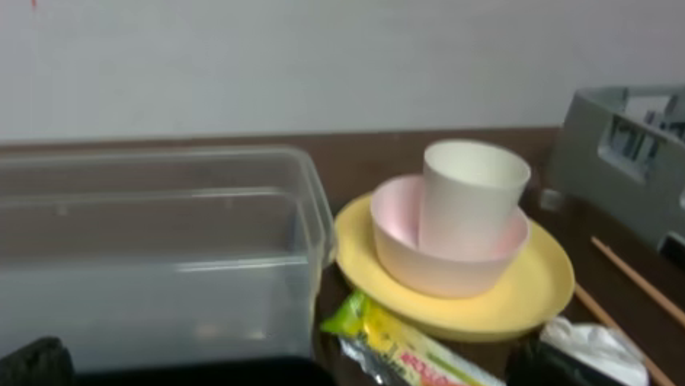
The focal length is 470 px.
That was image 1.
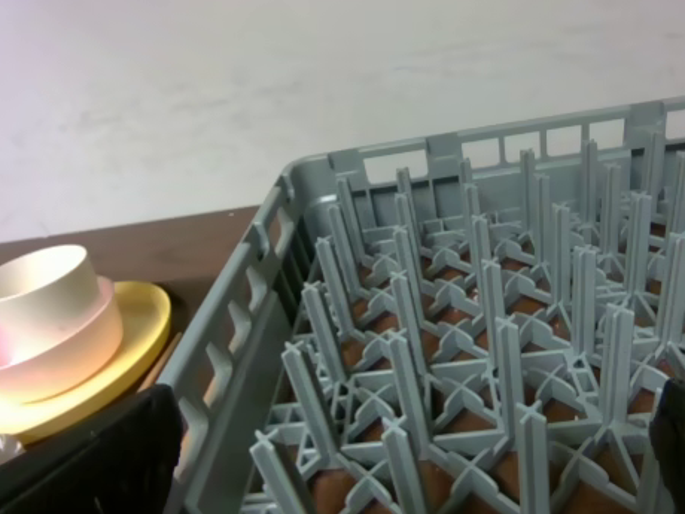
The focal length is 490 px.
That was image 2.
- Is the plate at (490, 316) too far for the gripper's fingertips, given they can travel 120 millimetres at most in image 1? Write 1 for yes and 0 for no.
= 1
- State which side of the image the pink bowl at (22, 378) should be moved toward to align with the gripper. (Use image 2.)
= right
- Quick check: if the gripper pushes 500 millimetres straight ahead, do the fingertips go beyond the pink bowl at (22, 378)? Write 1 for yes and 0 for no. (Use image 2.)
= 1
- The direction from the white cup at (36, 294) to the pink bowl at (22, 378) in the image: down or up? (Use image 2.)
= down
